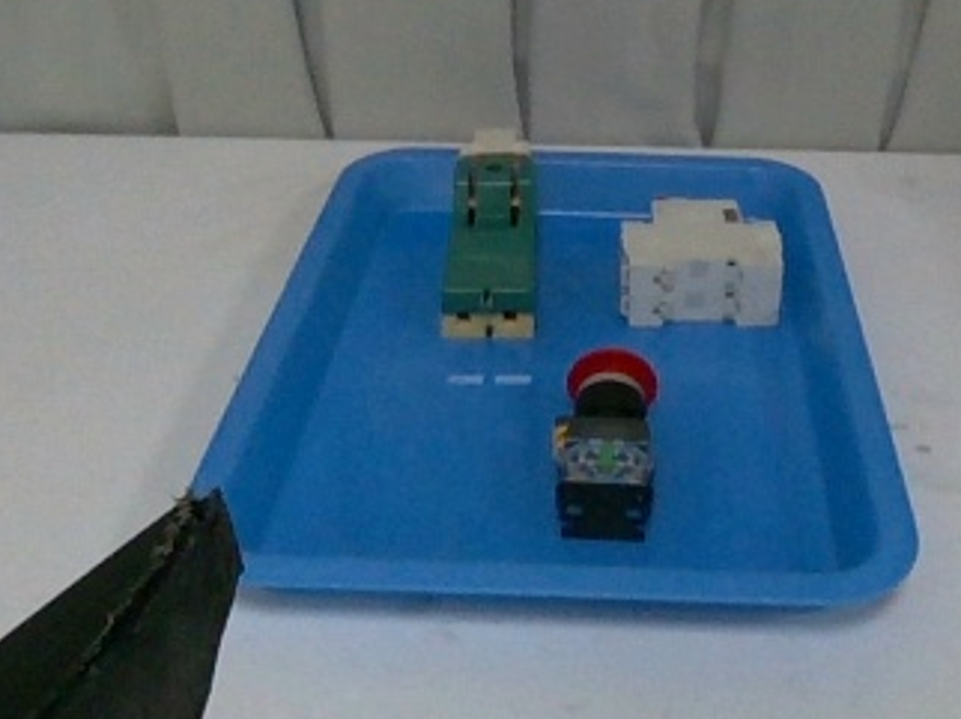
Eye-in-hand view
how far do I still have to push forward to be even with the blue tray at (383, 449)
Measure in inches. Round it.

13 in.

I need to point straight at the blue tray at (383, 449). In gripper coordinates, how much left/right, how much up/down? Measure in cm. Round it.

10 cm to the left, 25 cm down.

